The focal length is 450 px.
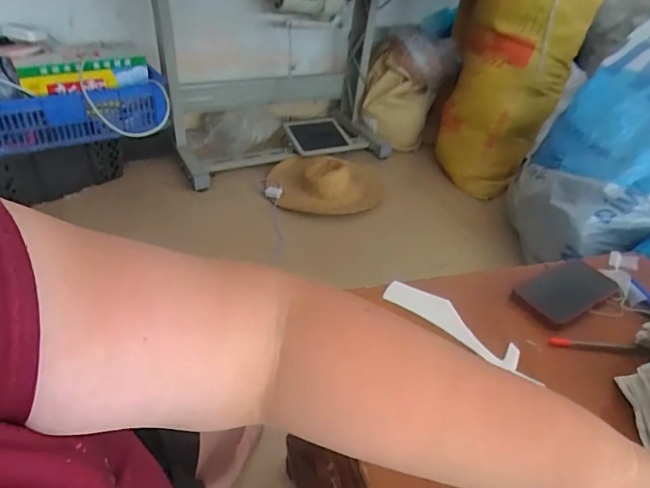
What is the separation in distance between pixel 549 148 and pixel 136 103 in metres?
1.226

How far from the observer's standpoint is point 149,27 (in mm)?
1216

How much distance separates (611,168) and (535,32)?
1.893 feet

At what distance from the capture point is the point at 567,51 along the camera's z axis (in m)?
1.460

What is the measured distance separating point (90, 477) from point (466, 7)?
1868 mm

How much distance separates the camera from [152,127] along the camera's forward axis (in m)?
1.346

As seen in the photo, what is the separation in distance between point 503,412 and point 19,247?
23.6cm

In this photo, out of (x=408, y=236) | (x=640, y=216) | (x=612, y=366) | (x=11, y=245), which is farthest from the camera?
(x=408, y=236)

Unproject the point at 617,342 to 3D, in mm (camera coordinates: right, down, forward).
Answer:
(383, 129, 582)

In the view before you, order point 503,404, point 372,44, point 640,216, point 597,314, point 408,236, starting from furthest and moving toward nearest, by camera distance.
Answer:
point 372,44
point 408,236
point 640,216
point 597,314
point 503,404

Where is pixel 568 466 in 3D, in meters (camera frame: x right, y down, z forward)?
(0.122, 0.111, 0.222)

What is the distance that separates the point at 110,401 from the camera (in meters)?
0.198

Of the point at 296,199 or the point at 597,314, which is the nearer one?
the point at 597,314

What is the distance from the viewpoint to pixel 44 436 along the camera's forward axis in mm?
202

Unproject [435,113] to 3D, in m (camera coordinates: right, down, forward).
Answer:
(0.487, -0.574, 1.963)

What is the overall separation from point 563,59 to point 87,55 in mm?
1482

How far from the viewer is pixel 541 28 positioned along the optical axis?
143.5 cm

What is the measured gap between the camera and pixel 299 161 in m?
1.659

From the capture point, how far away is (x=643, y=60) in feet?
3.747

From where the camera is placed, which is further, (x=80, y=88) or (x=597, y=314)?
(x=80, y=88)

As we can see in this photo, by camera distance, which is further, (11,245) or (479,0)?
(479,0)

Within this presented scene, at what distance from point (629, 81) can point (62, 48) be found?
5.120ft

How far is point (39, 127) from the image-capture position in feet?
3.868
